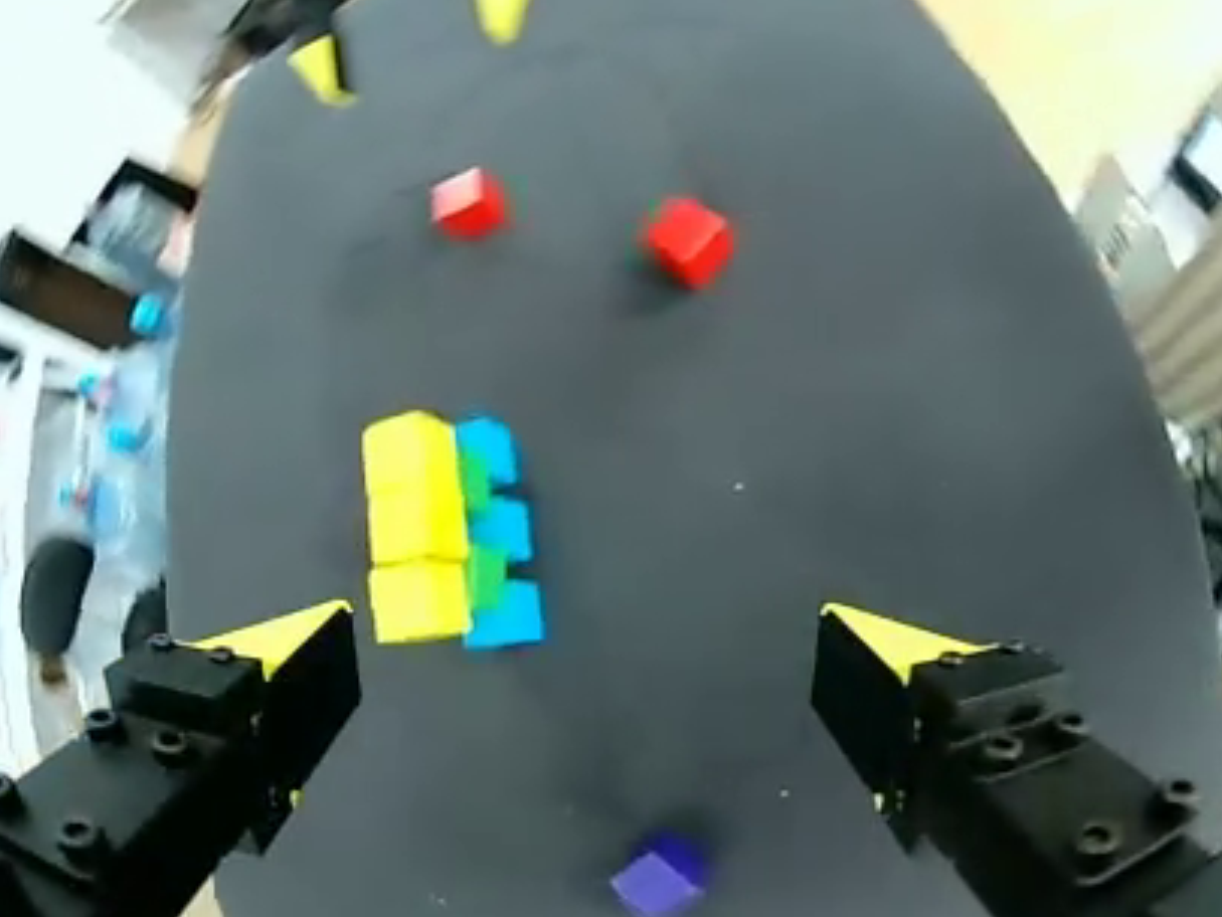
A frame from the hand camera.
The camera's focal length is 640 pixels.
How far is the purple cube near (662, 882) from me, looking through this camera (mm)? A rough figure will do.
217 mm, roughly.

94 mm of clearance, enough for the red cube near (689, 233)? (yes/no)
yes

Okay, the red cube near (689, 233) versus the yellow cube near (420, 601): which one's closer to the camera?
The yellow cube, I think.

